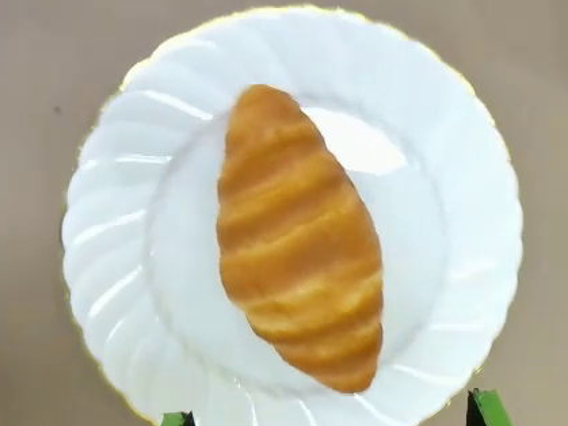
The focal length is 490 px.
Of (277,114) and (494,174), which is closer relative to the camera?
(277,114)

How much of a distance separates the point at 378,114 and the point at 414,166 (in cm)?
3.0

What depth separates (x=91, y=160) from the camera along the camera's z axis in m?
0.206

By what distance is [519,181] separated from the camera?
0.243 m

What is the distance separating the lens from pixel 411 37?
0.227 m

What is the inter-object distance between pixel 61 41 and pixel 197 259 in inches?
4.88

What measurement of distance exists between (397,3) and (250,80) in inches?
3.31

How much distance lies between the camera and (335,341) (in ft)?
0.666

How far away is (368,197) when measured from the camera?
0.230 meters

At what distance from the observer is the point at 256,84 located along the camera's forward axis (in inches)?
8.17

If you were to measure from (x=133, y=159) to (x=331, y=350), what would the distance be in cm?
12.1

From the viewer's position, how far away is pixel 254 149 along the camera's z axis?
198 millimetres

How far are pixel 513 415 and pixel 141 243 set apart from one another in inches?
9.45

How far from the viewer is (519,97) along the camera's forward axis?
23.7 cm

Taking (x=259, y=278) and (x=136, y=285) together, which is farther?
(x=136, y=285)

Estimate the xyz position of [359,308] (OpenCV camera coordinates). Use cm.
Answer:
(3.2, 3.9, 20.0)

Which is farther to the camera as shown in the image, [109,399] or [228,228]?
[109,399]

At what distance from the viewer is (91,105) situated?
21.4 centimetres

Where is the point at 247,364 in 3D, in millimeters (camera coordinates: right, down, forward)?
(-18, 74, 234)

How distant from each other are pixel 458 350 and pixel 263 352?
102 mm

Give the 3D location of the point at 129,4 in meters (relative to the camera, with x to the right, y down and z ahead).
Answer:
(-0.072, -0.099, 0.210)
